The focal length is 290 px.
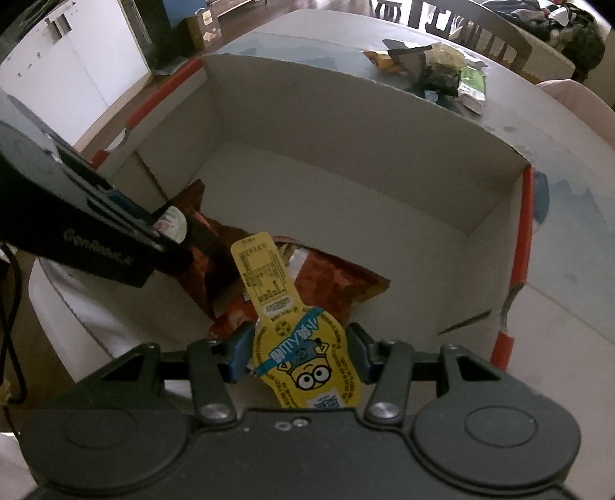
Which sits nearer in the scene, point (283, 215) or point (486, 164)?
point (486, 164)

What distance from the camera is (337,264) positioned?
19.1 cm

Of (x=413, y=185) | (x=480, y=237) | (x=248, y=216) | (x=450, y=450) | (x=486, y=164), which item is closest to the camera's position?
(x=450, y=450)

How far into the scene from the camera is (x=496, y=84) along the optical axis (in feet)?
1.102

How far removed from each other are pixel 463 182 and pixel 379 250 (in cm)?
9.0

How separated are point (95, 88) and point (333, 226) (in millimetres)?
1942

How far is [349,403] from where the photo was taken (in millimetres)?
133

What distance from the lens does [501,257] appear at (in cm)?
14.1

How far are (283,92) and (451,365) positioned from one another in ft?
0.716

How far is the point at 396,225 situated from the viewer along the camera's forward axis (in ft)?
0.782

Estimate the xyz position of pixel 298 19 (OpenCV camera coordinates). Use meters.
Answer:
(-0.008, -0.485, 0.420)

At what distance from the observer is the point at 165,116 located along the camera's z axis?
19.2cm

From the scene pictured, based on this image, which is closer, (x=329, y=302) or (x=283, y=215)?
(x=329, y=302)

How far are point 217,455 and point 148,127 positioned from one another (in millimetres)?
224

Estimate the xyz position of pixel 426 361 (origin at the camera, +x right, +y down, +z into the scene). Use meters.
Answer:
(0.042, 0.034, 0.087)

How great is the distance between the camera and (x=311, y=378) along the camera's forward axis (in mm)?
136

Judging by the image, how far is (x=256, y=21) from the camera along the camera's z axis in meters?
1.845

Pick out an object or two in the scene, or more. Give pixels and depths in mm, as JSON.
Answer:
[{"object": "yellow cartoon snack pack", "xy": [303, 357], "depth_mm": 138}, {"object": "box floor", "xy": [307, 184], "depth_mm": 257}]
